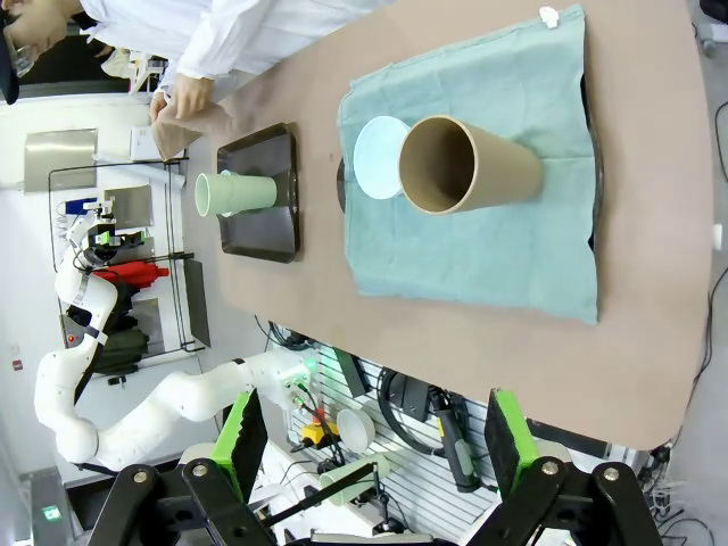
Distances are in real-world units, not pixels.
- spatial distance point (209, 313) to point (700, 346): 159.0 inches
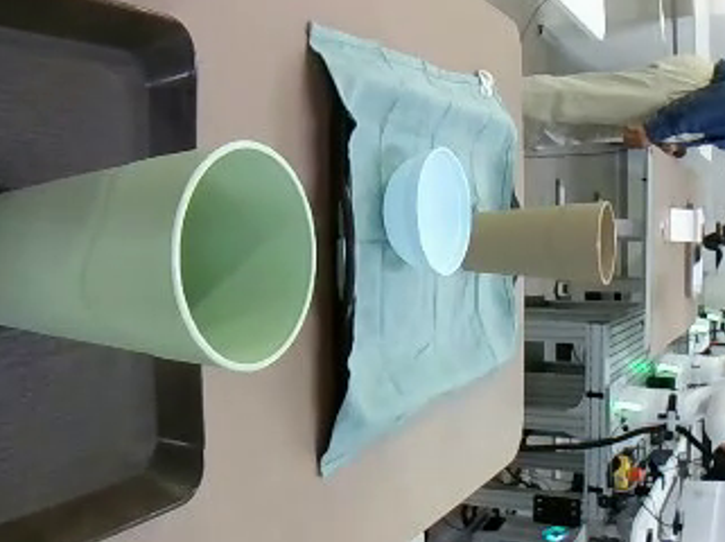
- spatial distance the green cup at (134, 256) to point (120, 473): 9.9 inches
